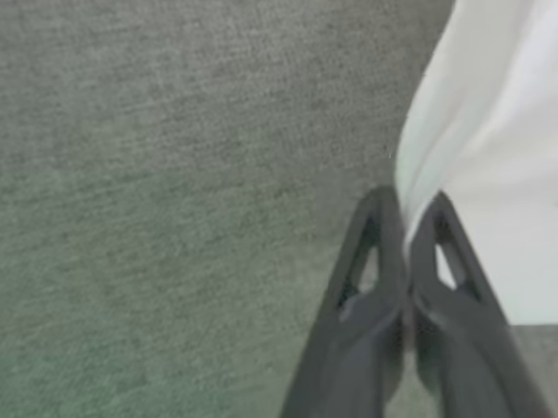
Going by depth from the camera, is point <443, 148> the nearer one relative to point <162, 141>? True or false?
True
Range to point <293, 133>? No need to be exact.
~148 mm
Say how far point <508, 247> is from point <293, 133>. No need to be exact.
~54 mm
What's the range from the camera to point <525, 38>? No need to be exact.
~126 mm
